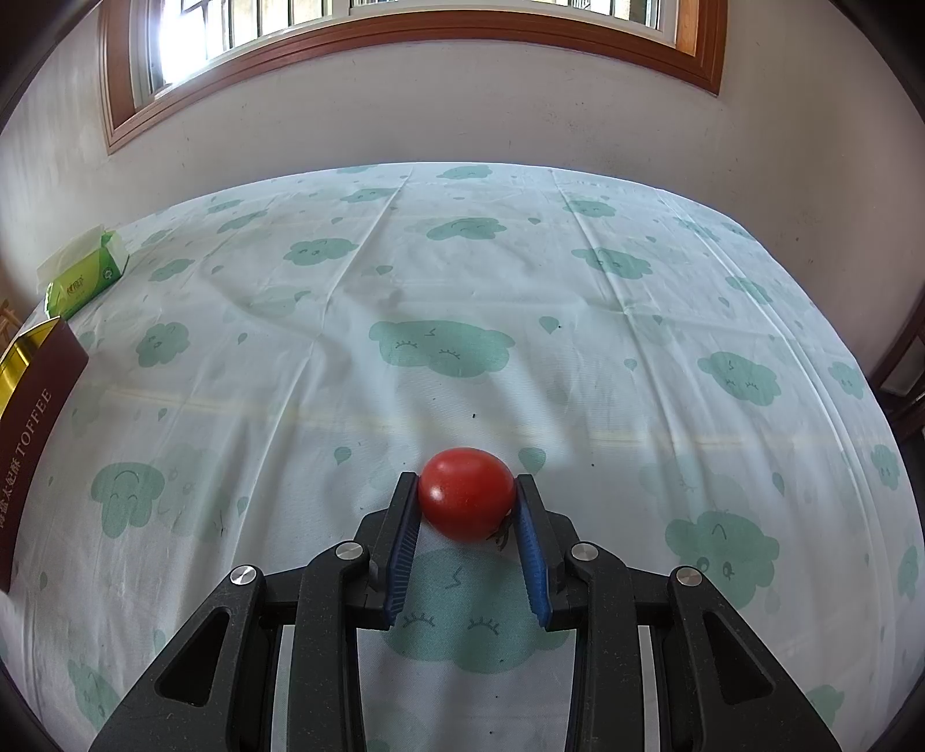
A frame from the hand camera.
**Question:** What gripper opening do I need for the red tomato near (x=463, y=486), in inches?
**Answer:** Approx. 1.1 in

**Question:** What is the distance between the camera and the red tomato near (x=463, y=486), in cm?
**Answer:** Approx. 10.2 cm

